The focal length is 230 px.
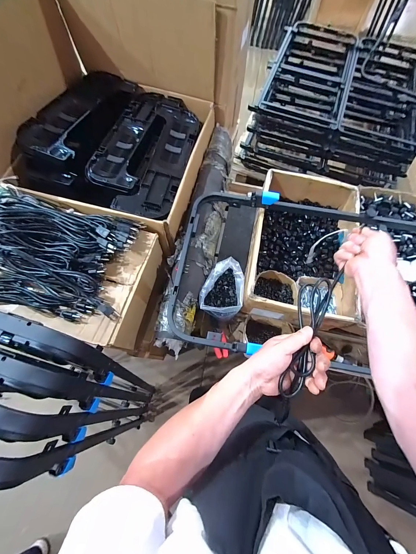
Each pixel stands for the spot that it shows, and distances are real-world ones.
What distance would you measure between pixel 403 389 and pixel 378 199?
2.878 feet

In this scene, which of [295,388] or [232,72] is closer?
[295,388]

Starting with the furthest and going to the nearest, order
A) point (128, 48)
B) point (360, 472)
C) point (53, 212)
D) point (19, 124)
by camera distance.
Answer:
point (360, 472)
point (128, 48)
point (19, 124)
point (53, 212)

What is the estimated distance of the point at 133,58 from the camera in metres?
0.787

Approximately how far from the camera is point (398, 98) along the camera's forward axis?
1565 millimetres

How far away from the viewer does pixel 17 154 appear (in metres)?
0.701

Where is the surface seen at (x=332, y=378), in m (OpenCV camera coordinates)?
(0.734, 0.600, 1.322)

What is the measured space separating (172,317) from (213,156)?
2.040 ft

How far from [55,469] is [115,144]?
2.997ft

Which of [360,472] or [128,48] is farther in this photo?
[360,472]

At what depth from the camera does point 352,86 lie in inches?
65.51

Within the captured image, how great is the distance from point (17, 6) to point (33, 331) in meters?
0.851

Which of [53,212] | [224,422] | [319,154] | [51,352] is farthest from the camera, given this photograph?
[319,154]

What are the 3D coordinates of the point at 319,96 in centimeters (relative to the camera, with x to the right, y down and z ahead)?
(86.4, -139.8, 174.2)

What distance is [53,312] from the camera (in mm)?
585

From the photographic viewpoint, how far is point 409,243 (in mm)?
849

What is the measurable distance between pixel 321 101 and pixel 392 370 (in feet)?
7.125

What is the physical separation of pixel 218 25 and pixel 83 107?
0.492m

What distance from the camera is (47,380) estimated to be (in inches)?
18.13

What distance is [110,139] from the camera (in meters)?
0.767

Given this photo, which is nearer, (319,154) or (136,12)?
(136,12)

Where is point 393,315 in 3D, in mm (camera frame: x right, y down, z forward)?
(289, 61, 348)

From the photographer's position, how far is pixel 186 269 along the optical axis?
667 mm
